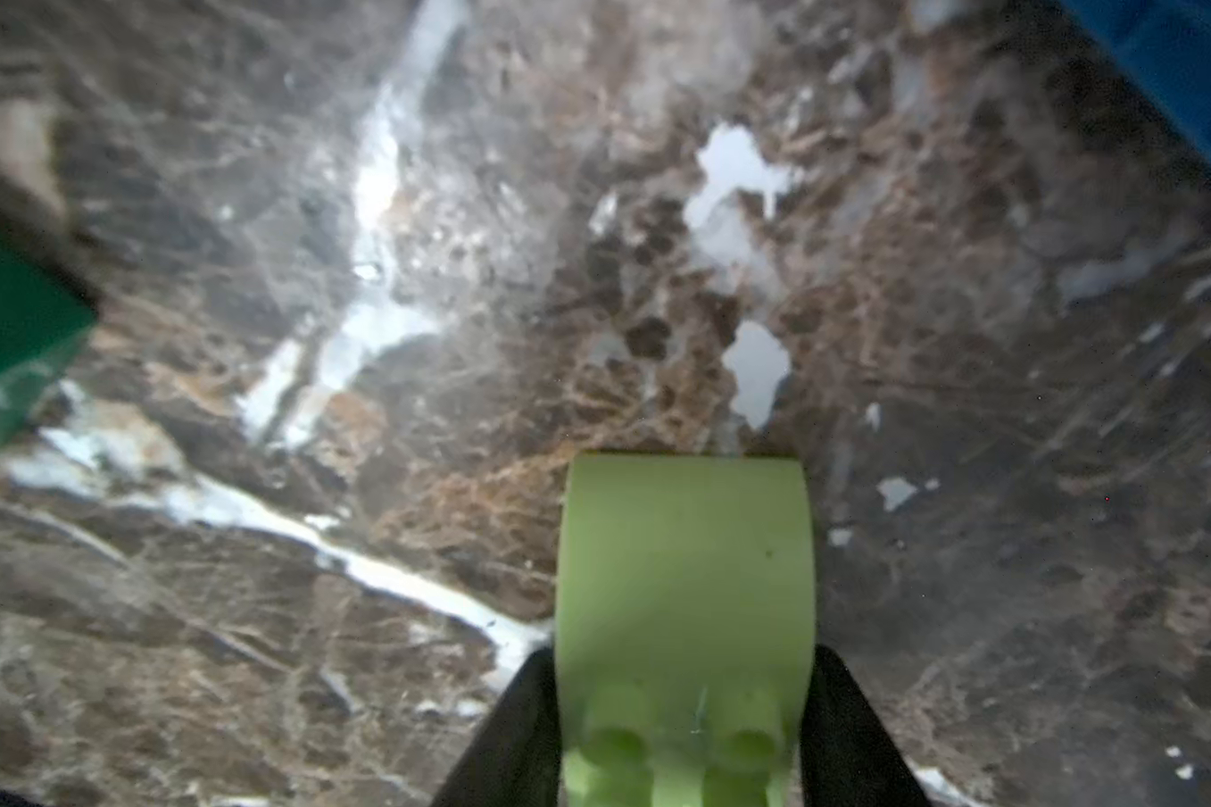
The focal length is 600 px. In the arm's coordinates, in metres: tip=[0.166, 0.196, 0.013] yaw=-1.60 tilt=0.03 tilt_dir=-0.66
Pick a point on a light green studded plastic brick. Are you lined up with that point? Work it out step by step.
Light green studded plastic brick: at (685, 546)
Where the gripper would land: (678, 672)
Offset right in the image ≈ 0.000 m
Offset up in the image ≈ 0.032 m
Image right, in the arm's axes = (cos(yaw), sin(yaw)) = (cos(-1.60), sin(-1.60)) = (-0.029, -1.000)
Image up, in the arm's axes = (-sin(yaw), cos(yaw)) = (1.000, -0.029)
Move = offset right · image right + offset up · image up = 0.000 · (-0.029, -1.000) + 0.032 · (1.000, -0.029) = (0.032, -0.001) m
Target = tip + move = (0.166, 0.196) + (0.032, -0.001) = (0.198, 0.195) m
Length of the move = √(0.032² + (-0.001)²) = 0.032 m
Lined up (within 0.02 m)? 0.032 ≥ 0.02, so no
